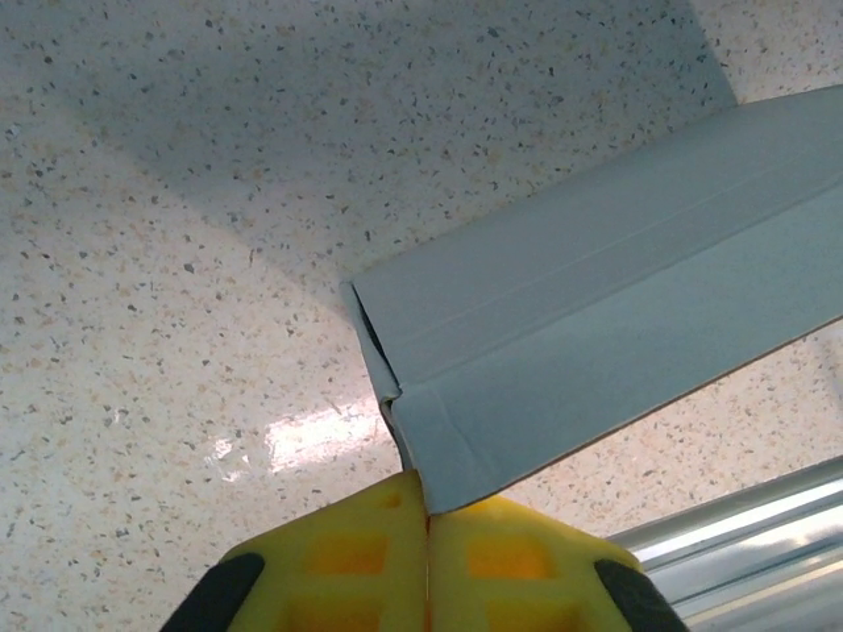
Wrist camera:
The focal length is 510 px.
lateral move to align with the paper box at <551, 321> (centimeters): 2.4 right
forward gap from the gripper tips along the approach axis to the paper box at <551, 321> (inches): 1.0
